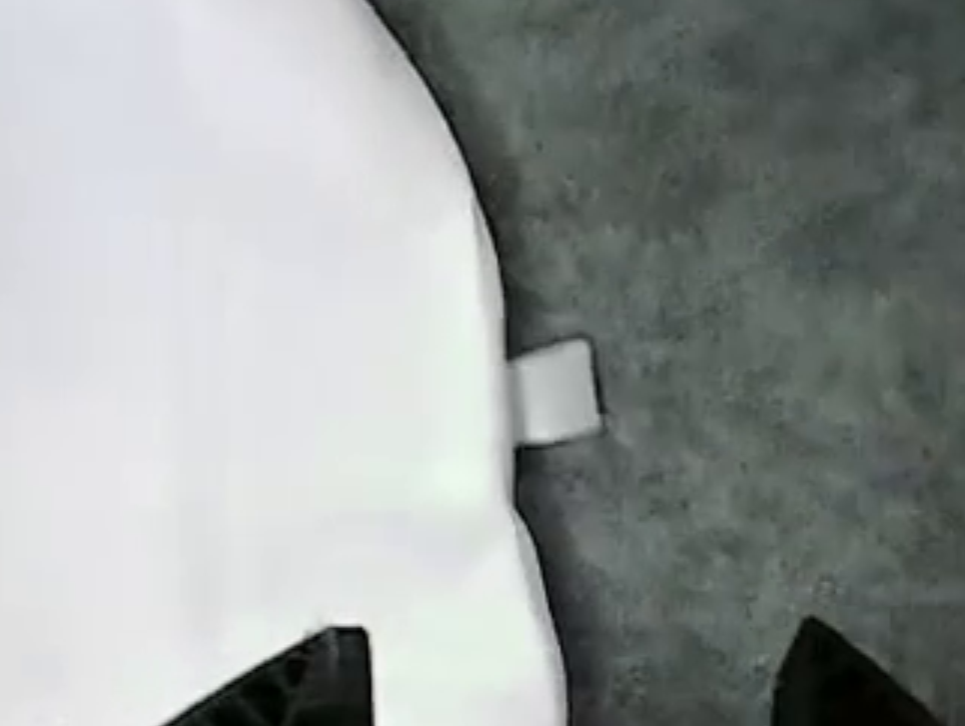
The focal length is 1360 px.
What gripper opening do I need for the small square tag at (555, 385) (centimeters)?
about 1.4 cm

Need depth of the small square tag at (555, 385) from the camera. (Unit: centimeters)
about 20.9 cm

